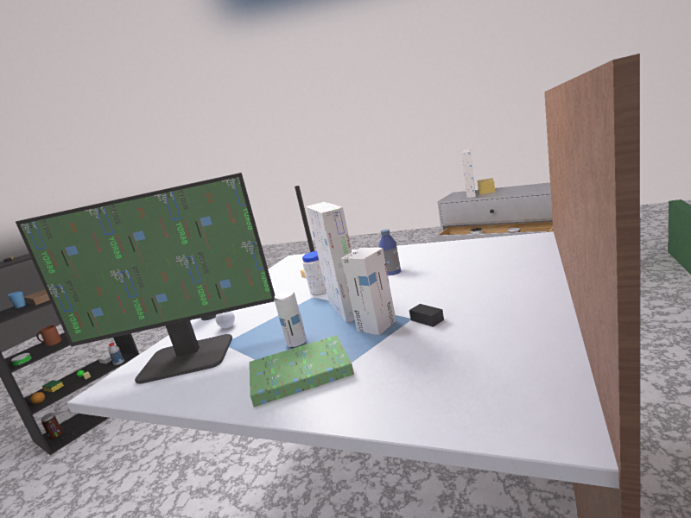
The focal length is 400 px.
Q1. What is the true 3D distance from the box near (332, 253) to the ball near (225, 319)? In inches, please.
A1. Straight line: 15.9 inches.

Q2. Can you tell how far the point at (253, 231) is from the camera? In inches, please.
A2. It's 38.4 inches away.

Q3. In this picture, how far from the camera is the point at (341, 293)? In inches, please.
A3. Its depth is about 41.0 inches.

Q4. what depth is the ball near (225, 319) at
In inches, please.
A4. About 46.2 inches.

